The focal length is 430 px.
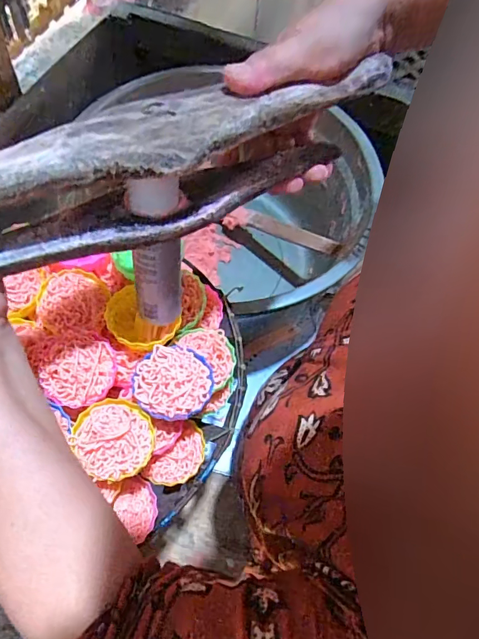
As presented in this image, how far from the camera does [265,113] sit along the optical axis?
0.27 m

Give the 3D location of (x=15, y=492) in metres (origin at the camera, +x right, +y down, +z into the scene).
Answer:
(-0.117, 0.091, 0.200)

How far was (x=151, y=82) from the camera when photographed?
0.67m

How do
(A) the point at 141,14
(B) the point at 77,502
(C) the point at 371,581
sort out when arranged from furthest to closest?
(A) the point at 141,14, (B) the point at 77,502, (C) the point at 371,581

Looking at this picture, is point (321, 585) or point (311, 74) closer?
point (321, 585)

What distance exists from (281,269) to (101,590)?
588 mm

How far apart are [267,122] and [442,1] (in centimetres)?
13.7

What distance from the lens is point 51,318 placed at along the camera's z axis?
0.34 meters

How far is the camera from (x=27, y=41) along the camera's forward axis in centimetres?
77.5

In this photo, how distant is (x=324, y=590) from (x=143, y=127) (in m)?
0.24

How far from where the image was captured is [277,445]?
0.31 meters

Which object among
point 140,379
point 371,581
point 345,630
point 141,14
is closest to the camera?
point 345,630

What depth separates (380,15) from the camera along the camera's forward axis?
0.30 metres

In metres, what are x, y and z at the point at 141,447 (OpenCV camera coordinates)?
(-0.073, 0.095, 0.299)

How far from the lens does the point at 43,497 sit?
0.673 feet

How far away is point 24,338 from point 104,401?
0.290ft

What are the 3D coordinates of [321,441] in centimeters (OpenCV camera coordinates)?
(4.9, 7.9, 27.5)

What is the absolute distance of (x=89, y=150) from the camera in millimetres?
219

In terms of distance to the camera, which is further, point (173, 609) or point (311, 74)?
point (311, 74)

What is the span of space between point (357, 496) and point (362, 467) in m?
0.02

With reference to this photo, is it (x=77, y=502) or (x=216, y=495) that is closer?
(x=77, y=502)

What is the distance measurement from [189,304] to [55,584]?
242 millimetres

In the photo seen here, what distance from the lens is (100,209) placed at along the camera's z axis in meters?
0.26
